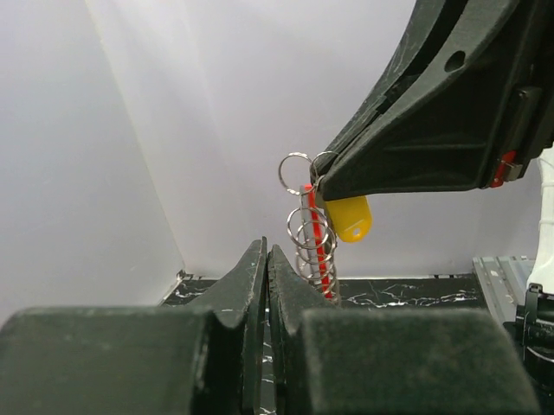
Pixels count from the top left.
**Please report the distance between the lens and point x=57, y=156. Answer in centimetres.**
66.6 centimetres

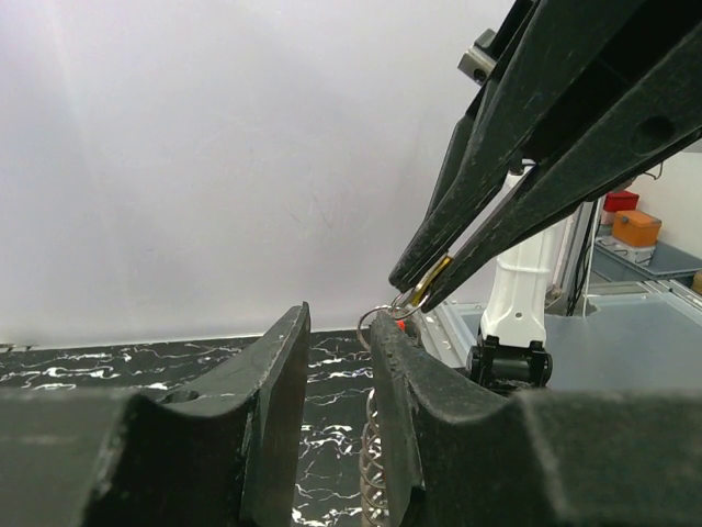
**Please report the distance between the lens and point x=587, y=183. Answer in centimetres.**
11.5 centimetres

